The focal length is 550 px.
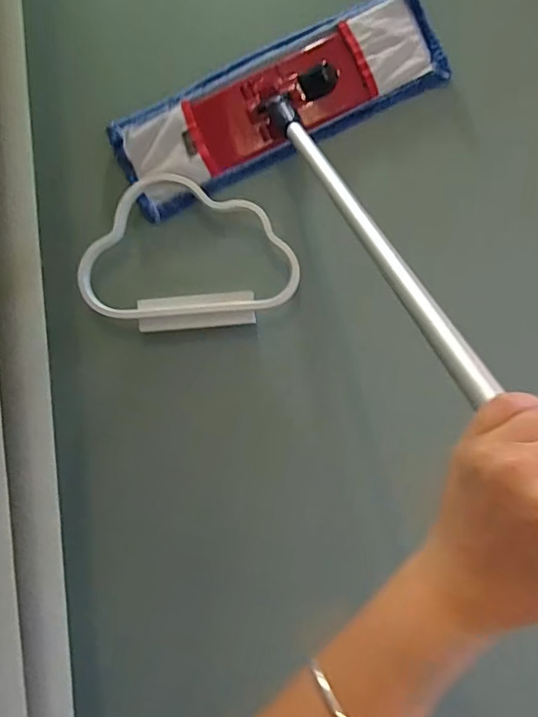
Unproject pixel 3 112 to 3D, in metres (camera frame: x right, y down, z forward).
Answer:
(-0.272, -0.252, 0.563)

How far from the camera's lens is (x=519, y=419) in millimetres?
264

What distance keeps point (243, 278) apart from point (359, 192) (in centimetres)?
18.9

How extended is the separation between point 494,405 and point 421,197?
518 mm

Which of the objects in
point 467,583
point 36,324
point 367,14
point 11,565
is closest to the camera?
point 467,583

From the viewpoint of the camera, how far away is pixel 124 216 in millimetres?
707

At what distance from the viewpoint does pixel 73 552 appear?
74.7cm

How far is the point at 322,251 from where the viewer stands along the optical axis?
71.8 cm

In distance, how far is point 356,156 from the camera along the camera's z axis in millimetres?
711

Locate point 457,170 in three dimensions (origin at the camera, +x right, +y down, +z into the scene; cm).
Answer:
(24.9, -24.8, 72.3)

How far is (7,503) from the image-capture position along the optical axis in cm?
50.7

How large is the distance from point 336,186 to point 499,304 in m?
0.36

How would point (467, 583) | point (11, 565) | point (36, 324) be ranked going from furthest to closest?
point (36, 324)
point (11, 565)
point (467, 583)

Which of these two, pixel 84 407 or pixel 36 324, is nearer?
pixel 36 324

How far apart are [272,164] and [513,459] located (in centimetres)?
57.6

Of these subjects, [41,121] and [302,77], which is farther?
[302,77]

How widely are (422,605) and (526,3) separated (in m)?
0.75

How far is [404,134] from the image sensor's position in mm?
714

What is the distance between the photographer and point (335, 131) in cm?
70.5

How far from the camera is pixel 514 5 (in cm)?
68.7

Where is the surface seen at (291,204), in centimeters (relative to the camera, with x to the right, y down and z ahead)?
(2.9, -20.4, 72.6)

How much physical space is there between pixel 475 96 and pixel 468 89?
13 millimetres

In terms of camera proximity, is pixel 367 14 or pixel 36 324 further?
pixel 367 14
